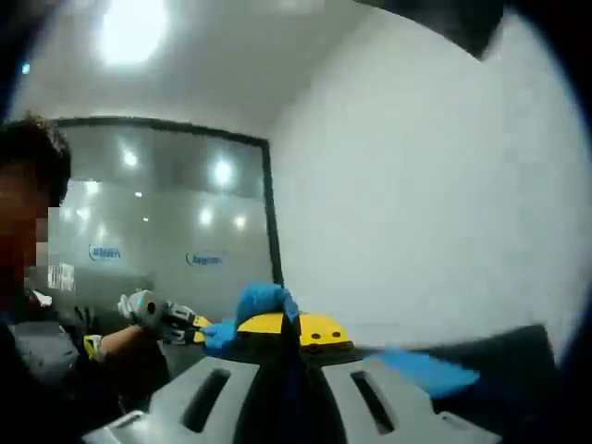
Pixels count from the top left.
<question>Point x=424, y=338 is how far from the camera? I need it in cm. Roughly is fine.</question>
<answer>45 centimeters</answer>
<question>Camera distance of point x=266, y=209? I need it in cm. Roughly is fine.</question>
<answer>137 centimeters</answer>
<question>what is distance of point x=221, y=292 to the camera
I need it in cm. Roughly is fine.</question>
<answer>101 centimeters</answer>
